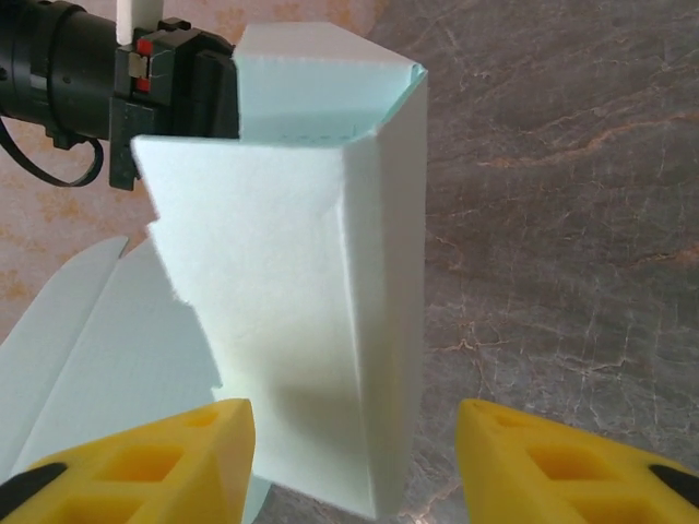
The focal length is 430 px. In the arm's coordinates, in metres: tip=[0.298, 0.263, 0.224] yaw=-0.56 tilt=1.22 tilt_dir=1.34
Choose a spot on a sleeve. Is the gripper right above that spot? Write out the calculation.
Sleeve: at (285, 274)
Spot straight below the gripper: (355, 418)
Offset right in the picture ≈ 0.010 m (measured in the arm's xy plane; from this camera angle, the point appears left of the landing spot)
Offset up in the picture ≈ 0.017 m
Picture right, in the arm's axes = (cos(yaw), sin(yaw)) = (cos(-0.56), sin(-0.56)) = (0.847, -0.531)
Picture up, in the arm's axes = (-sin(yaw), cos(yaw)) = (0.531, 0.847)
Move = offset right · picture right + offset up · picture up = 0.010 · (0.847, -0.531) + 0.017 · (0.531, 0.847) = (0.017, 0.009) m
Target = tip + move = (0.298, 0.263) + (0.017, 0.009) = (0.315, 0.272) m
Distance to move = √(0.017² + 0.009²) = 0.019 m
Lined up (within 0.02 m)? 0.019 < 0.02, so yes
